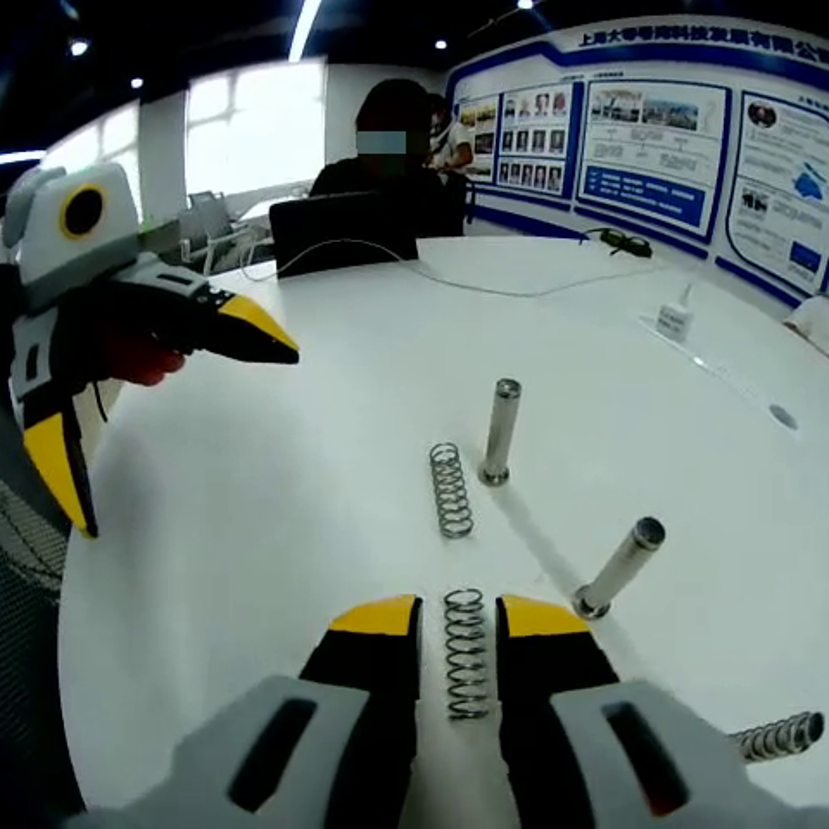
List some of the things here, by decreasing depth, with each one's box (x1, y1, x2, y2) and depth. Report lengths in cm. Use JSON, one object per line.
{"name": "gray mesh chair", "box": [181, 192, 256, 276], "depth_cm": 147.0}
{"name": "black laptop", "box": [269, 192, 418, 278], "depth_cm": 45.8}
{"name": "white plastic bottle", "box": [656, 283, 693, 344], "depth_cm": 35.1}
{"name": "silver metal pin", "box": [478, 378, 522, 487], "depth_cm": 18.6}
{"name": "metal coil spring", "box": [428, 442, 473, 539], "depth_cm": 17.2}
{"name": "metal coil spring", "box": [444, 589, 489, 720], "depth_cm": 13.6}
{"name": "silver metal pin", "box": [573, 516, 665, 618], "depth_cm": 12.7}

